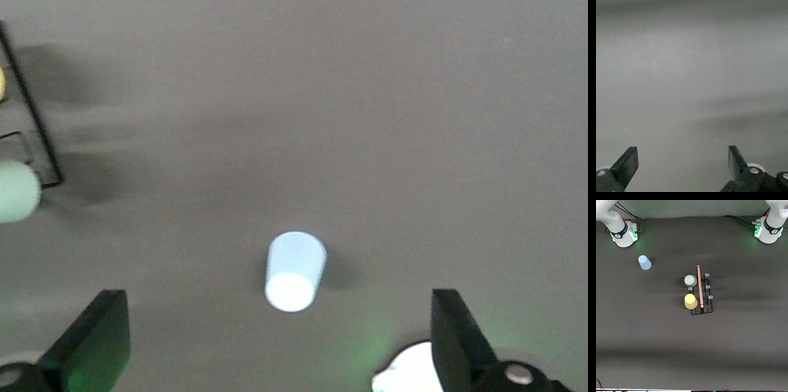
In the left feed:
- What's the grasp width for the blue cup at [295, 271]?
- 7.1 cm.
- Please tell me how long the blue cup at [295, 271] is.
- 10.6 cm.
